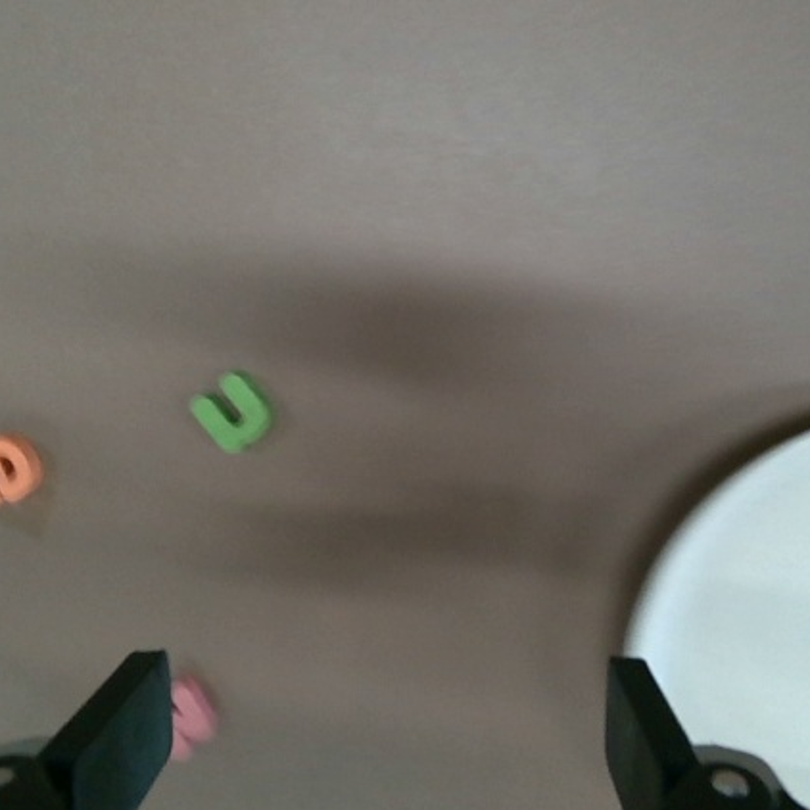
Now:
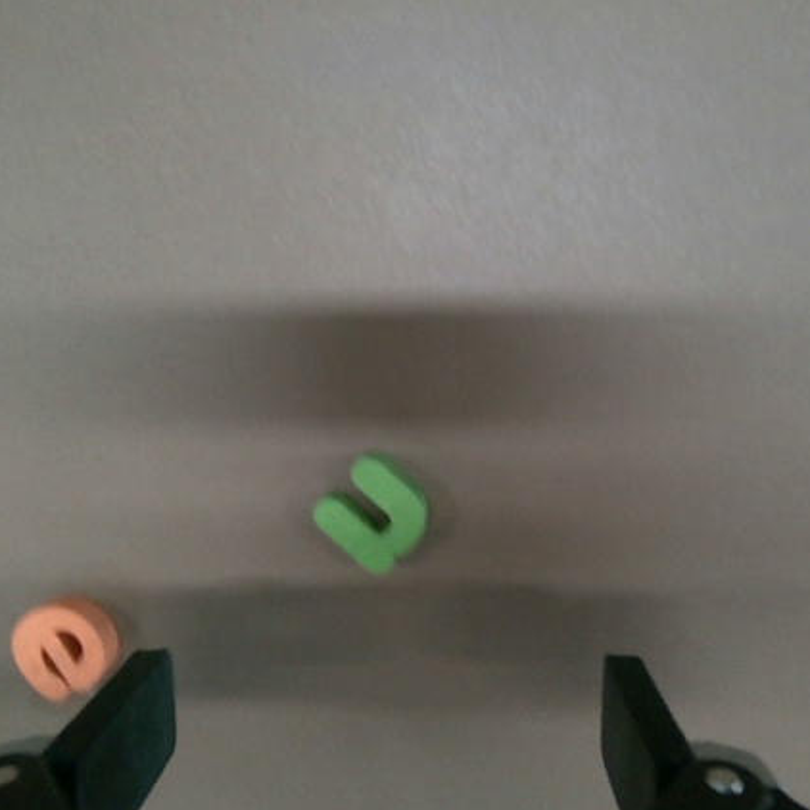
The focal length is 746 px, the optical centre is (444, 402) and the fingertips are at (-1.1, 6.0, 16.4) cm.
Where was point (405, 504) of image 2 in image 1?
[255, 410]
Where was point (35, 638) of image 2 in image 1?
out of view
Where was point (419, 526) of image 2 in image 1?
[263, 427]
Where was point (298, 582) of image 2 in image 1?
[173, 449]
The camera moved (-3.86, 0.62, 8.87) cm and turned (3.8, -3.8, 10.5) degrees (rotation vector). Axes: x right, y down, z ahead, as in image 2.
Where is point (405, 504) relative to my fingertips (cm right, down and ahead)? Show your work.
Match in image 1: (255, 410)
Lens distortion: small
With the camera's turn undone = (255, 410) rotated by (-3.8, 3.8, -10.5) degrees = (315, 488)
Disparity in x = 315 - 405 = -90 px
Pixels from centre = 315 - 444 = -129 px
Depth = (focal length * move right - pixels from centre * move ahead) / disparity = (746 * (-3.86) - (-129) * 8.87) / (-90) = (-2879.56 - (-1144.23)) / (-90) = -1735.33 / (-90) = 19.3 cm
Right of the camera = (x - centre x) * depth / focal length = (405 - 444) * 19.3 / 746 = -1.0 cm
Down from the camera = (y - centre y) * depth / focal length = (504 - 402) * 19.3 / 746 = 2.6 cm
From the fingertips = (right, down, depth) - fingertips = (-1.0, 2.6, 19.3) - (-1.1, 6.0, 16.4) = (0.1, -3.4, 2.9) cm
Between the fingers? no
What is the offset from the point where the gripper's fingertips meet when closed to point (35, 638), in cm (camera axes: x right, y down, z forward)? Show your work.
Match in image 1: out of view, so can't triangulate
Depth ~ 19.5 cm
Right of the camera = (x - centre x) * depth / focal length = (35 - 444) * 19.5 / 746 = -10.7 cm
Down from the camera = (y - centre y) * depth / focal length = (638 - 402) * 19.5 / 746 = 6.2 cm
From the fingertips = (right, down, depth) - fingertips = (-10.7, 6.2, 19.5) - (-1.1, 6.0, 16.4) = (-9.6, 0.2, 3.1) cm
Between the fingers? no
